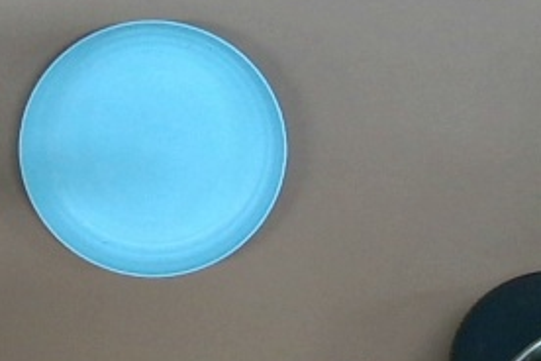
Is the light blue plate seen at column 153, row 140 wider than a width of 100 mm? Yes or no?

yes

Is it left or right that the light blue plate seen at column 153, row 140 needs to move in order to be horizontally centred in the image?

right

